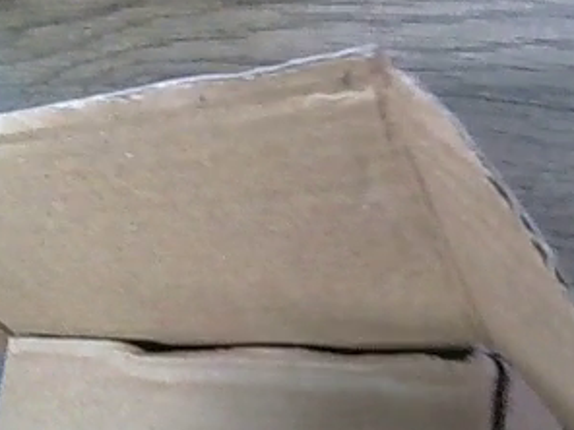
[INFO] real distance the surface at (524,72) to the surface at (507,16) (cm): 2.4
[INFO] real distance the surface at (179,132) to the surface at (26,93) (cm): 29.3
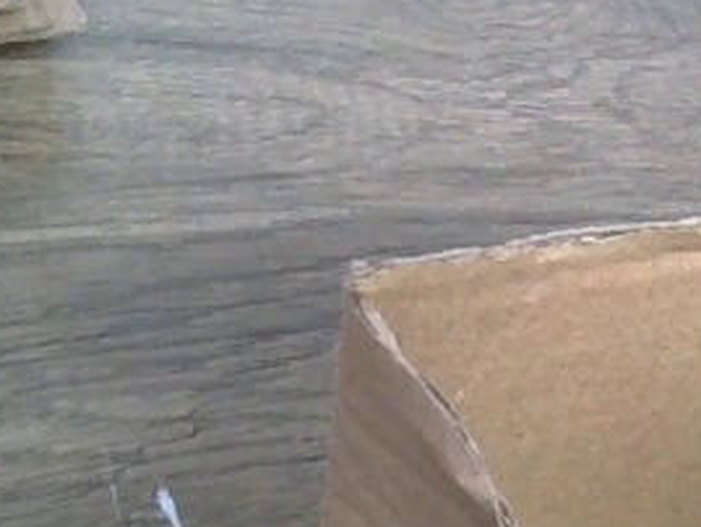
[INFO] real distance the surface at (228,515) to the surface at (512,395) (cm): 13.9
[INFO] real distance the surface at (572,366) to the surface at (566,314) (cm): 0.8
